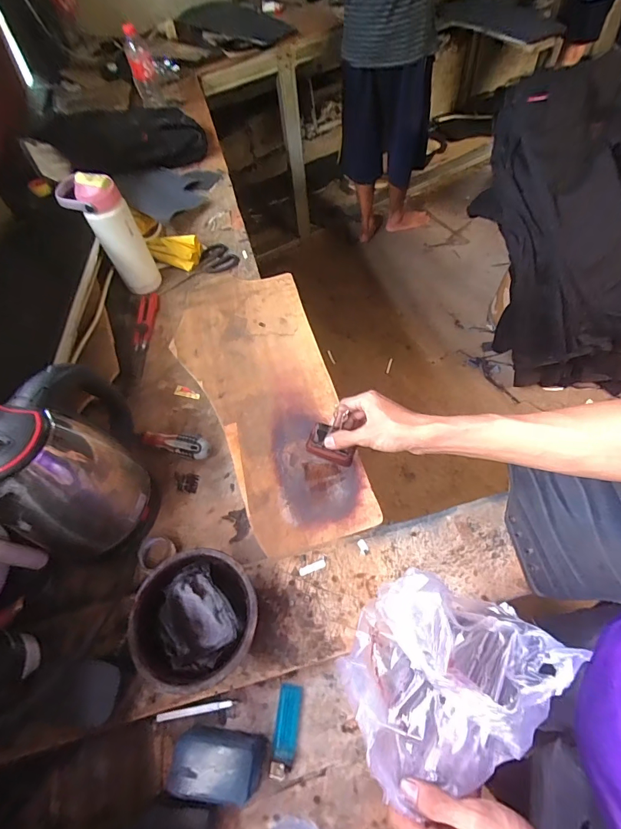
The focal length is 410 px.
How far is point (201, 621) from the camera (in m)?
0.44
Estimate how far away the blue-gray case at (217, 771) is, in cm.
41.1
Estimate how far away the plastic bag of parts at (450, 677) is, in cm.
35.2
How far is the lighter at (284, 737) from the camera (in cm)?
43.9
